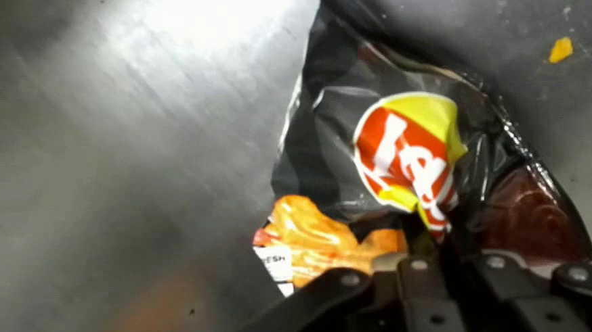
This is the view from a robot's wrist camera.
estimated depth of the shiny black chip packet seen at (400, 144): 6 inches
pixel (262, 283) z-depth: 9 inches
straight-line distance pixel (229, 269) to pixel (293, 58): 4 inches
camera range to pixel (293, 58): 7 inches
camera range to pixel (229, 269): 8 inches
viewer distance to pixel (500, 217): 6 inches
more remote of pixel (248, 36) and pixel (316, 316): Pixel (248, 36)
